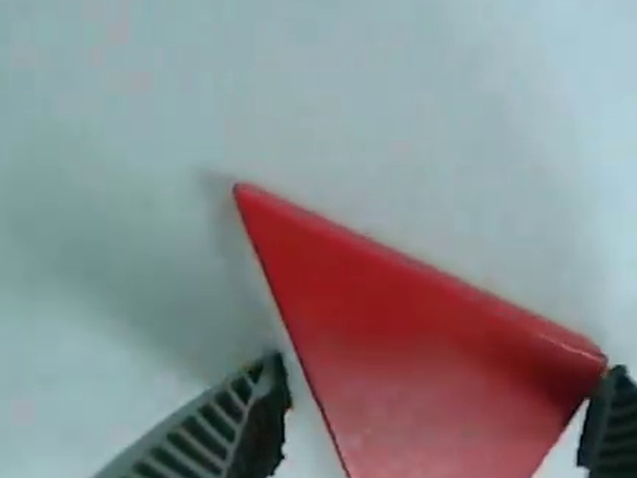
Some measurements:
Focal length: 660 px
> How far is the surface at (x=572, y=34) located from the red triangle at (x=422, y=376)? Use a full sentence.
The real-world distance between the surface at (x=572, y=34) and the red triangle at (x=422, y=376) is approximately 6.7 cm.
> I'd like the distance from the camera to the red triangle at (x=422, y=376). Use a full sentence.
The camera is separated from the red triangle at (x=422, y=376) by 12.7 cm.
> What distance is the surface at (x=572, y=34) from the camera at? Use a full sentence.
The distance between the lens and the surface at (x=572, y=34) is 11.5 cm.
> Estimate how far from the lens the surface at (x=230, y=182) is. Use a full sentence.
From the viewpoint of this photo, the surface at (x=230, y=182) is 11.8 cm away.
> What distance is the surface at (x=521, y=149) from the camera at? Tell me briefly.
The surface at (x=521, y=149) sits 12.0 cm from the camera.
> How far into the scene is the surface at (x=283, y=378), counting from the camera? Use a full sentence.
The estimated depth of the surface at (x=283, y=378) from the camera is 12.7 cm.
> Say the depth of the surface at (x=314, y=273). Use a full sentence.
The range from the camera to the surface at (x=314, y=273) is 12.0 cm.
